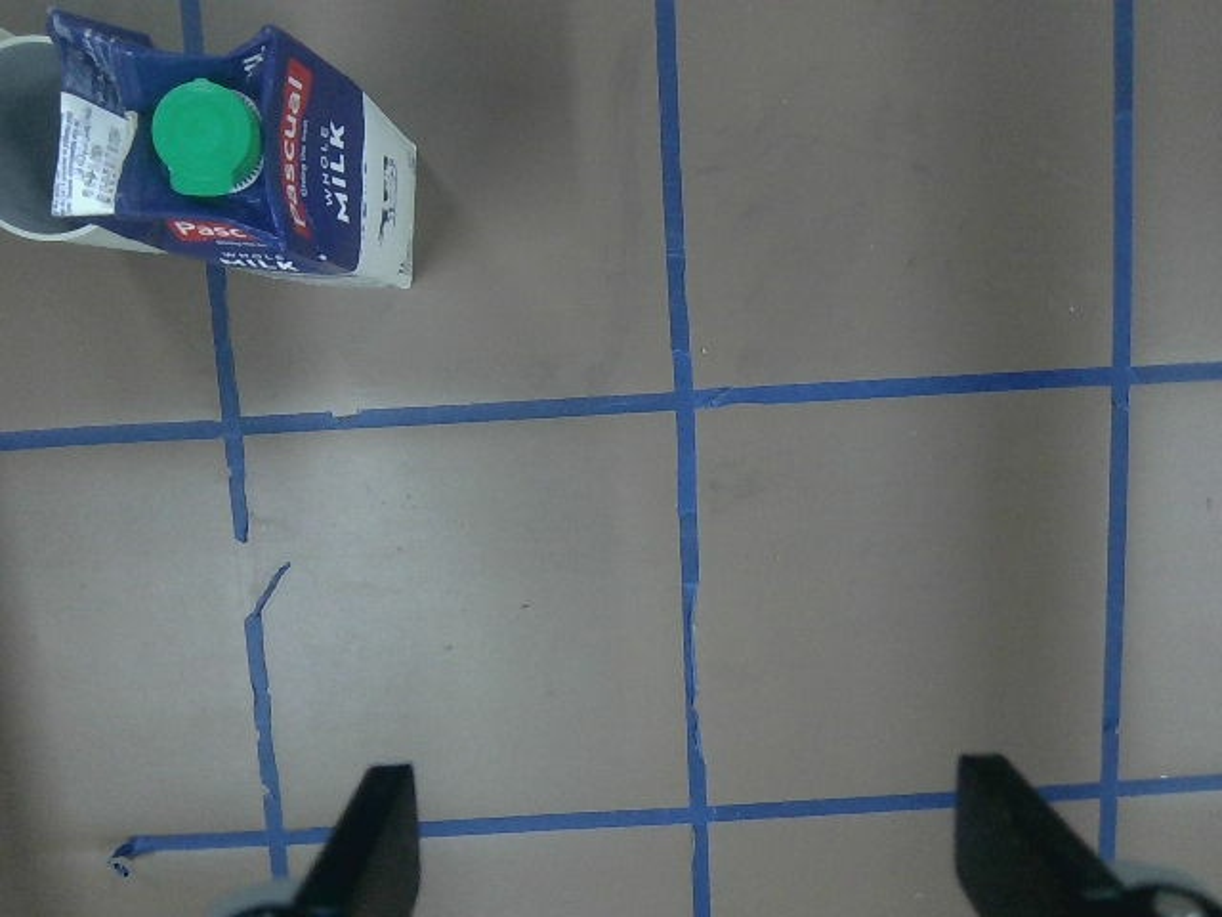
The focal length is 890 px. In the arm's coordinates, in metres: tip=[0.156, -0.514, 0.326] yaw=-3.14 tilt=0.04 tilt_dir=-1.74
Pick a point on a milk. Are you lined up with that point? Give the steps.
Milk: at (237, 172)
Spot straight below the gripper: (634, 522)
Offset right in the picture ≈ -0.126 m
Offset up in the picture ≈ 0.141 m
Picture right, in the arm's axes = (cos(yaw), sin(yaw)) = (cos(-3.14), sin(-3.14)) = (-1.000, -0.002)
Picture up, in the arm's axes = (-sin(yaw), cos(yaw)) = (0.002, -1.000)
Move = offset right × picture right + offset up × picture up = -0.126 × (-1.000, -0.002) + 0.141 × (0.002, -1.000) = (0.126, -0.141) m
Target = tip + move = (0.156, -0.514) + (0.126, -0.141) = (0.282, -0.655) m
Length of the move = √(0.126² + (-0.141)²) = 0.189 m
Lined up (within 0.02 m)? 0.189 ≥ 0.02, so no
